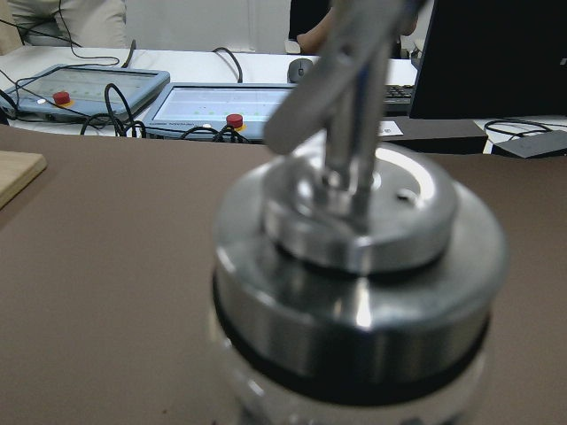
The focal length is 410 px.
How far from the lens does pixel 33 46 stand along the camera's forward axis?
1.158 m

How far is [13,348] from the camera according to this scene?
0.947 feet

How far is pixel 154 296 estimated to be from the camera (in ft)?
1.076

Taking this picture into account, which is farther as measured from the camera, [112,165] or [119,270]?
[112,165]

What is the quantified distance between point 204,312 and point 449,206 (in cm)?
20.9

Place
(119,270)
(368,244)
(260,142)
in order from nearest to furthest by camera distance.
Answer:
(368,244) → (119,270) → (260,142)

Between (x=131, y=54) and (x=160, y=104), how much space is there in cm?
34.3

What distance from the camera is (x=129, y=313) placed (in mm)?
314

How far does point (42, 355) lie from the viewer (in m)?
0.285

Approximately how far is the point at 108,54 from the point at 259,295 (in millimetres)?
1153

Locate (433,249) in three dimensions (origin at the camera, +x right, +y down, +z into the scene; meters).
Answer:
(0.062, 0.016, 0.170)

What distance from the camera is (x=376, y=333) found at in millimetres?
157

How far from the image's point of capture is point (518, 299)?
1.082ft

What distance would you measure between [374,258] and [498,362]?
0.625 ft

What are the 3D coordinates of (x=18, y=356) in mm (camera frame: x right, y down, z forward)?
(-185, 101, 284)

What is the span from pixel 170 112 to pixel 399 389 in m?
0.701

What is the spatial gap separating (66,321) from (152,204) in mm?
148

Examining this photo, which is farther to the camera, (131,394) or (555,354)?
(555,354)

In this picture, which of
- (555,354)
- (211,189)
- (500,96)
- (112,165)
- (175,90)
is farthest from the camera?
(175,90)

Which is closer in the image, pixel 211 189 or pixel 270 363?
pixel 270 363

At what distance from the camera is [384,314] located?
0.159m

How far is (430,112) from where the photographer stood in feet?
1.715

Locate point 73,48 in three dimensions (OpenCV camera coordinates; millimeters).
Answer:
(-593, -459, 1150)
